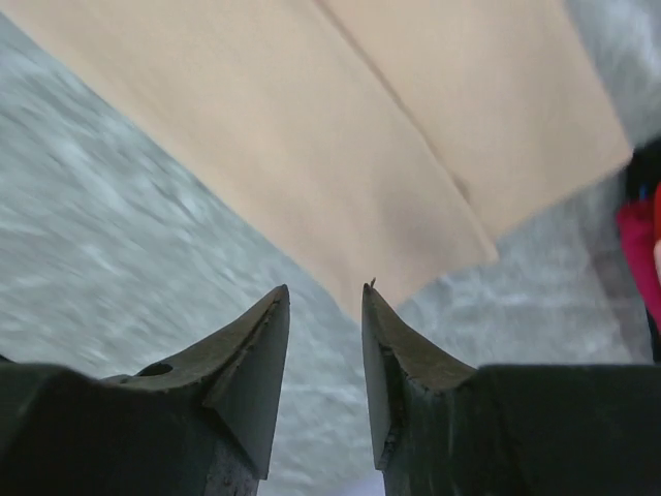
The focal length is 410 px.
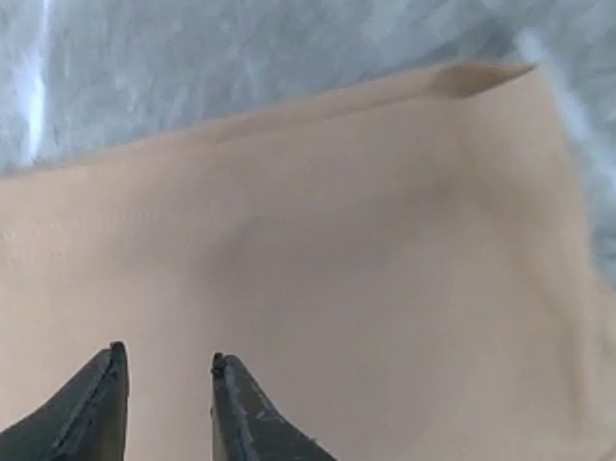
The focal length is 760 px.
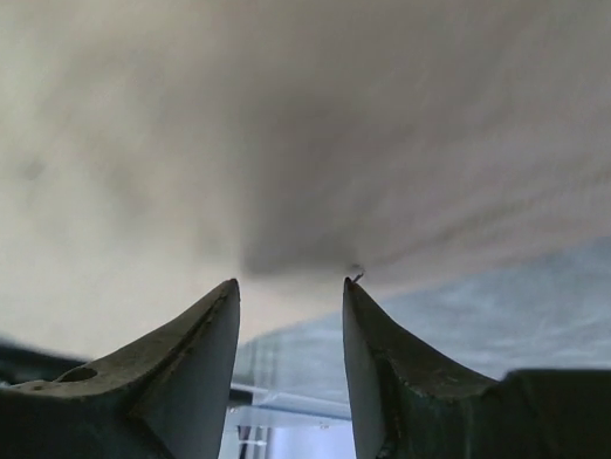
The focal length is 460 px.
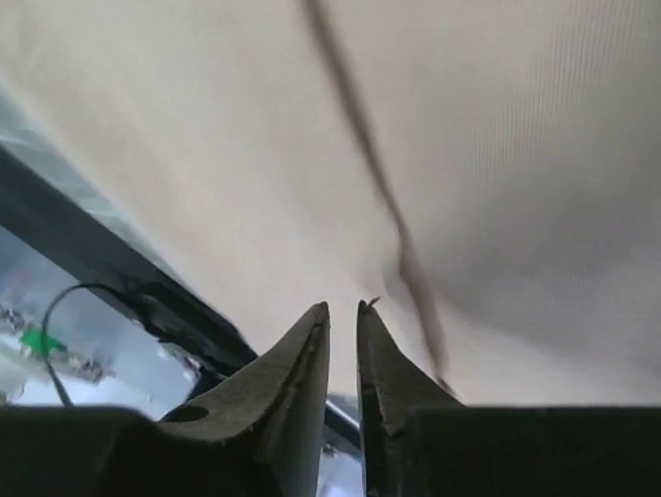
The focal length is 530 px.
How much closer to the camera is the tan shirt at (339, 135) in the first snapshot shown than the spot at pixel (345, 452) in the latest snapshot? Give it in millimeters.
191 mm.
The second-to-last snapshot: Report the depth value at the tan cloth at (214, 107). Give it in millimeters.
About 88 mm.
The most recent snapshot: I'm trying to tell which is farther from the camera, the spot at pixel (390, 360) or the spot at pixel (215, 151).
The spot at pixel (215, 151).
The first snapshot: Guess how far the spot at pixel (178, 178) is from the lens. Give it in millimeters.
About 245 mm.
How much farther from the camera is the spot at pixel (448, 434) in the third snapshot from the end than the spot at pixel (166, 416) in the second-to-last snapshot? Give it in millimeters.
137 mm.
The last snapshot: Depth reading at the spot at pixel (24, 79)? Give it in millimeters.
About 187 mm.
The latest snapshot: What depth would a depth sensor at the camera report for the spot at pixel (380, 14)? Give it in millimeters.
About 99 mm.
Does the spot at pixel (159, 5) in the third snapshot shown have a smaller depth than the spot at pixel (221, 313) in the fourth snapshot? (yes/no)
Yes.
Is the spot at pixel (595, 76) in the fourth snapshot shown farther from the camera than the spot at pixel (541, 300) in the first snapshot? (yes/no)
No.
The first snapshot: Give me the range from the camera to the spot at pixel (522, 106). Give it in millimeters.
About 236 mm.
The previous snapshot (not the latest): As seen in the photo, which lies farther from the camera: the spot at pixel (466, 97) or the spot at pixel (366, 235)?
The spot at pixel (366, 235).
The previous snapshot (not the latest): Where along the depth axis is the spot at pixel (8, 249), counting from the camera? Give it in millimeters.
About 152 mm.
